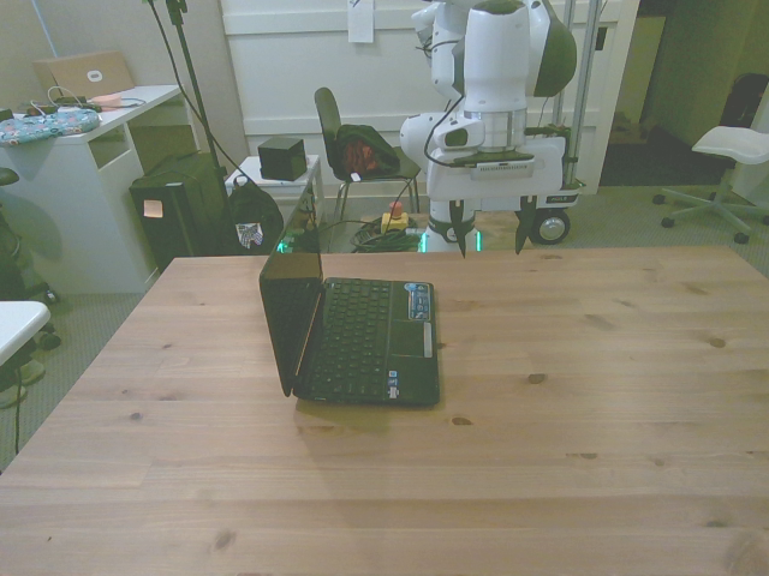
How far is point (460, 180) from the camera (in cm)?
69.6
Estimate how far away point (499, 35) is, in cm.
59.0
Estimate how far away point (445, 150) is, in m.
0.670
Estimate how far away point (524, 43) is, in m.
0.599
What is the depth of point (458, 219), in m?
0.730
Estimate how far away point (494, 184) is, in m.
0.697
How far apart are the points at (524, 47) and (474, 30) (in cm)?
6.8
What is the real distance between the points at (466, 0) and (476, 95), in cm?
28.5
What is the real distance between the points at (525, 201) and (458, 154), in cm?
13.2
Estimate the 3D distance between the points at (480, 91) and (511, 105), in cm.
4.5
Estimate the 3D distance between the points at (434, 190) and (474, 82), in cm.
15.5
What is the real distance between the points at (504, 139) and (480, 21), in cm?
15.0
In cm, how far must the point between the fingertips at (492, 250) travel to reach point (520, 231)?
5.5
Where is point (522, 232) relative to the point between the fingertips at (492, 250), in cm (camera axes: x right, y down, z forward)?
4.1, -2.6, -2.6
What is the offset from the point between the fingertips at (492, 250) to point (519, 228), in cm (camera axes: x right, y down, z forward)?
3.7, -3.2, -2.7
